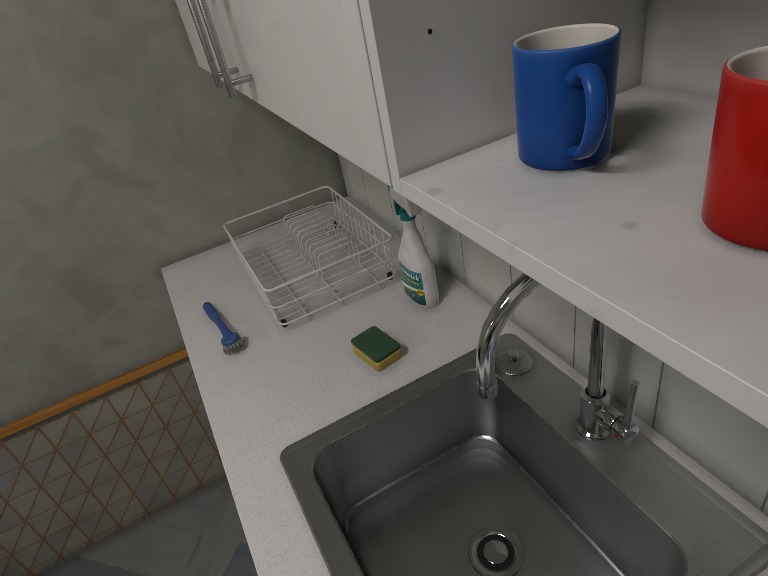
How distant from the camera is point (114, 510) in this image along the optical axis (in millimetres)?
1880

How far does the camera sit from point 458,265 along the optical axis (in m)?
1.219

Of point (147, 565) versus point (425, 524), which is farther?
point (147, 565)

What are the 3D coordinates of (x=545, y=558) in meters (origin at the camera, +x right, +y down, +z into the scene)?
(0.264, 0.442, 0.869)

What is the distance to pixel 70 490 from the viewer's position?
1763 millimetres

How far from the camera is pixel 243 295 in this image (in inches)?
53.86

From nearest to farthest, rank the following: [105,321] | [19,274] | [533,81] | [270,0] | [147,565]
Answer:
[533,81] → [270,0] → [19,274] → [105,321] → [147,565]

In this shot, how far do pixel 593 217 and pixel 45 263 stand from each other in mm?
1489

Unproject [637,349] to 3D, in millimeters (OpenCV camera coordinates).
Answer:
(377, 91, 791)

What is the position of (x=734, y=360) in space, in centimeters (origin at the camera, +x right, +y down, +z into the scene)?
(16.2, 3.4, 24.7)

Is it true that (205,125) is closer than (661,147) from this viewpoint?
No

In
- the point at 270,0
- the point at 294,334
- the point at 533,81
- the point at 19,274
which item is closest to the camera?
the point at 533,81

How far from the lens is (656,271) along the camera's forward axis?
31.0 cm

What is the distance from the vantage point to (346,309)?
1.238 meters

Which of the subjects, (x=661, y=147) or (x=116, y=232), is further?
(x=116, y=232)

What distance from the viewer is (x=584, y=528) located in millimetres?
887

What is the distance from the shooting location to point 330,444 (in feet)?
3.039

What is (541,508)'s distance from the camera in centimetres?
93.9

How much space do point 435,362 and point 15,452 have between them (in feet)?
4.579

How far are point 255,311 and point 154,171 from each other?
0.508 m

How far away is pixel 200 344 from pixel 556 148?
101.2cm

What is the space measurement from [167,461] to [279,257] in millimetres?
934

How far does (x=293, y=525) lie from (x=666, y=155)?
70.5 centimetres
